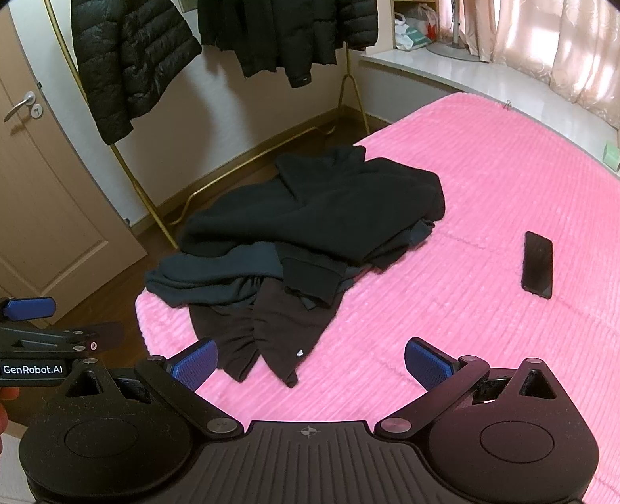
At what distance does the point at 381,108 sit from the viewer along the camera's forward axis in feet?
5.428

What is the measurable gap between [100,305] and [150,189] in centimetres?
72.3

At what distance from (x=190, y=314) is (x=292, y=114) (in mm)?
1604

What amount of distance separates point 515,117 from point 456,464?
1.203 m

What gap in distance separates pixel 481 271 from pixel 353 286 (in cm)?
24.3

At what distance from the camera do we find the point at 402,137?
740 mm

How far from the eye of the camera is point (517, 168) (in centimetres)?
63.2

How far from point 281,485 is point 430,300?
1.534 ft

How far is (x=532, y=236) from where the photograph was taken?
0.498 metres

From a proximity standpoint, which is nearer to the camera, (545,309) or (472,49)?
(545,309)

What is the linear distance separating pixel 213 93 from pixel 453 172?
4.216 ft

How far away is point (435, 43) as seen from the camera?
138.7 cm

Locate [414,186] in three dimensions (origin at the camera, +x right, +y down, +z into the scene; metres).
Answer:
(0.223, -0.141, 0.587)

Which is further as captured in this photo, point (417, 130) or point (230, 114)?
point (230, 114)

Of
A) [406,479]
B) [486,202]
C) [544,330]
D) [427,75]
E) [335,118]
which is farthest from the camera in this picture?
[335,118]

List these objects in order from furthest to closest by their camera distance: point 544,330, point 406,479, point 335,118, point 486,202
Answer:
point 335,118
point 486,202
point 544,330
point 406,479

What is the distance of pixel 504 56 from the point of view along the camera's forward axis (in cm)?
119.1

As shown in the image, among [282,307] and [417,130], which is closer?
[282,307]

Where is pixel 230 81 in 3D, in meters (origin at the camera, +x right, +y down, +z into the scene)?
(-0.419, -0.924, 1.344)

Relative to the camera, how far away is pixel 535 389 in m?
0.064

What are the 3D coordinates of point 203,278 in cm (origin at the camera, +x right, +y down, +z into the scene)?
(-18.7, 4.6, 49.3)

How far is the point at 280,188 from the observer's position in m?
0.649

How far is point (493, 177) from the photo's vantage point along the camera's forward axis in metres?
0.617
